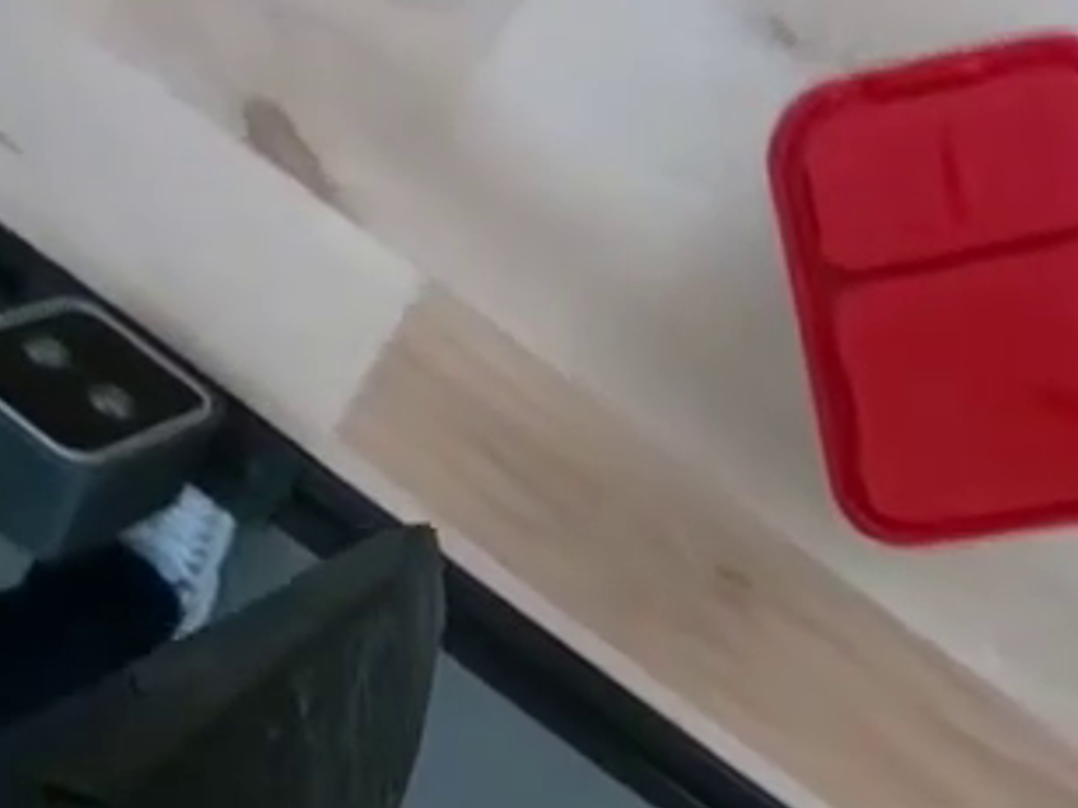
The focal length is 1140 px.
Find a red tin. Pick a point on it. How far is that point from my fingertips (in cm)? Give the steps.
Where the fingertips would meet: at (816, 574), depth: about 10.9 cm
Red tin: at (971, 288), depth: about 14.9 cm
Forward = object depth - fingertip depth = 14.9 - 10.9 = 4.0 cm
Right of the fingertips: about 2.4 cm
Down from the fingertips: about -3.1 cm
Distance = sqrt(forward^2 + right^2 + down^2) = sqrt(4.0^2 + 2.4^2 + (-3.1)^2) = 5.6 cm
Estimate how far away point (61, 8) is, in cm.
25.6
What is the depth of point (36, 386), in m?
0.227
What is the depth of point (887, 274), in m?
0.151
